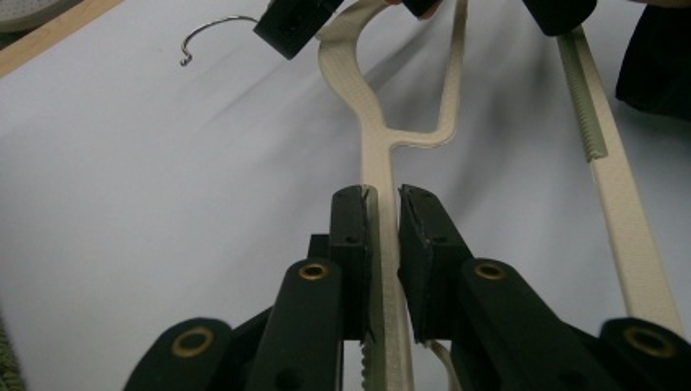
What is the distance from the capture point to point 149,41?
0.296 metres

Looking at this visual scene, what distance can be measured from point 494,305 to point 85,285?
221 millimetres

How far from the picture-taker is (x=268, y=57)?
10.28 inches

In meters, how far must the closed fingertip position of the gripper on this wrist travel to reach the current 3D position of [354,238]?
0.033

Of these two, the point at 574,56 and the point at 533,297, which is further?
the point at 574,56

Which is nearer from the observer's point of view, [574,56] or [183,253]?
[574,56]

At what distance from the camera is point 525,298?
6.3 cm

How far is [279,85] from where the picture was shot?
246mm

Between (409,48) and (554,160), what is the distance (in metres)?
0.120

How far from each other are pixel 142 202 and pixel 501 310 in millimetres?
220

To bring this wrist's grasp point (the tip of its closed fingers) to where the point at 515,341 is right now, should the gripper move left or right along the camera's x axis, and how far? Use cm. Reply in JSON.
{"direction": "right", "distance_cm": 1.7}

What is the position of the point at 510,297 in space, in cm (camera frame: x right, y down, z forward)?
(3.0, 1.8, 6.4)

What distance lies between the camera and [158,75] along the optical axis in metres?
0.273

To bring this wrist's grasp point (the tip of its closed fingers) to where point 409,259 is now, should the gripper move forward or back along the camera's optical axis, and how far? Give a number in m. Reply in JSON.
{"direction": "back", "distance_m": 0.025}

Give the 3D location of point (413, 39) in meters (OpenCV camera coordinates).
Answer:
(0.047, -0.109, 0.246)

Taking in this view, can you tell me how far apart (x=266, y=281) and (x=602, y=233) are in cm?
16.4

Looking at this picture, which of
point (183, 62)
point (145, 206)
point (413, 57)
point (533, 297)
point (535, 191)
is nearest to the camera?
point (533, 297)

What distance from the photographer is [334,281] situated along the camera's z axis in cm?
6.9

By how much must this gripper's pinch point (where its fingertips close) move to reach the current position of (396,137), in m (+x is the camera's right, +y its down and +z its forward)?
(0.009, -0.029, 0.017)

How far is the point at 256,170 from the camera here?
0.215 metres

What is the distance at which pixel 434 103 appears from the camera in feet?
0.709

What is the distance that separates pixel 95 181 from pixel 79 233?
0.122ft

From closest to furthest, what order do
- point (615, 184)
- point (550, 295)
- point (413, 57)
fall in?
1. point (615, 184)
2. point (550, 295)
3. point (413, 57)

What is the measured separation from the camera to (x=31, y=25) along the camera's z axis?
1.398 metres

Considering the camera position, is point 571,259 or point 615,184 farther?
point 571,259

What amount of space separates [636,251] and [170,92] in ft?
0.929

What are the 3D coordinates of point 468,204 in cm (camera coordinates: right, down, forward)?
(6.3, 0.5, 18.2)
